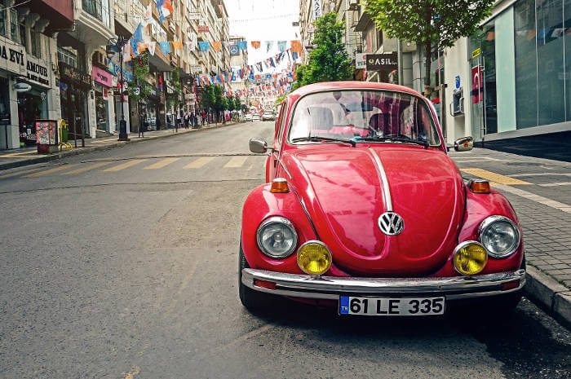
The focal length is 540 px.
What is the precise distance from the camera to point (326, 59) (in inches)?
1703

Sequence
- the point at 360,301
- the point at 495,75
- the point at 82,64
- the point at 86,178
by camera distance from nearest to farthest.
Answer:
the point at 360,301
the point at 86,178
the point at 495,75
the point at 82,64

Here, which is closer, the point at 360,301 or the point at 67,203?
the point at 360,301

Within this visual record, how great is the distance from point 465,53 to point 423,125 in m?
16.5

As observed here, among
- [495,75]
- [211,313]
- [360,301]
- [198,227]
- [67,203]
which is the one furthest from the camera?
[495,75]

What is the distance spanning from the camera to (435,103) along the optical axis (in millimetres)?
25438

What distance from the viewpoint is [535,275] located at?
3.94m

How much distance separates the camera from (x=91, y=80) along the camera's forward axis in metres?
34.3

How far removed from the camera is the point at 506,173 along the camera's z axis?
35.0 feet

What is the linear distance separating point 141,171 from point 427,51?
8.24 metres

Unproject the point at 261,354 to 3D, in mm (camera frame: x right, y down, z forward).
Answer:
(-134, 916, 3012)

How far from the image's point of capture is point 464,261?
10.3 ft

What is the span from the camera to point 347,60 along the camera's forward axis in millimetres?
44000

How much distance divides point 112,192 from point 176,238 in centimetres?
405

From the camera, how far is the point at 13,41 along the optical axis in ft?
78.1

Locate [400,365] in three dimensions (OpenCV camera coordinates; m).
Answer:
(0.61, 0.93, 2.87)

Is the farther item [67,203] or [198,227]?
[67,203]

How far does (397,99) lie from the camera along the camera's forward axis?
15.8 feet

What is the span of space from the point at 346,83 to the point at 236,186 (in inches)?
207

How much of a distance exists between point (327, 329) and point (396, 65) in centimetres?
2433

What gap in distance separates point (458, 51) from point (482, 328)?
19105 mm

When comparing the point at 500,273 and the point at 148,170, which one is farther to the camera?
the point at 148,170

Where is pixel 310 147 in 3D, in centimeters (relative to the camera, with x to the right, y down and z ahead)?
(20, -34, 446)
